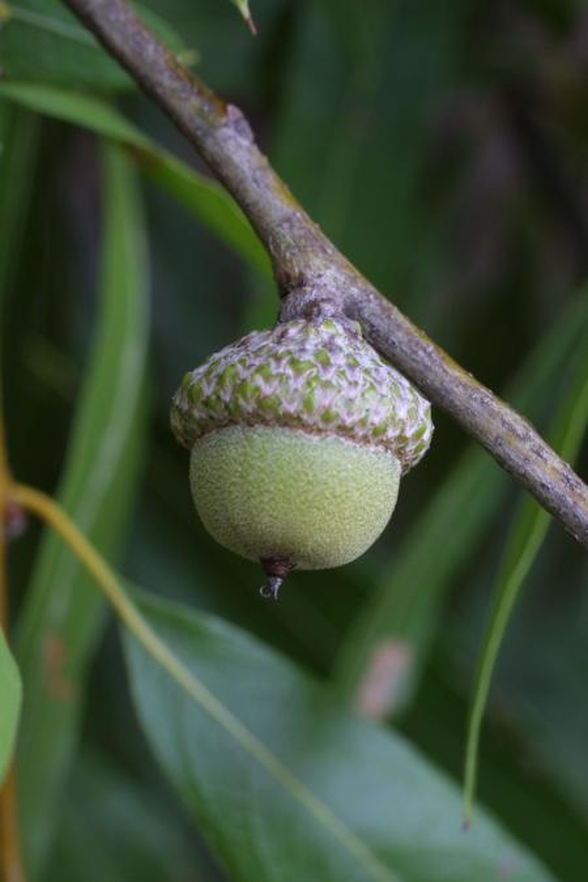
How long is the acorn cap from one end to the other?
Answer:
1.3 cm
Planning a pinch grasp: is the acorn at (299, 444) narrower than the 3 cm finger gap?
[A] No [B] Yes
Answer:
[B]
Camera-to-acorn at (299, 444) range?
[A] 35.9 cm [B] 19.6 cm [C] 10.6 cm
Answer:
[C]
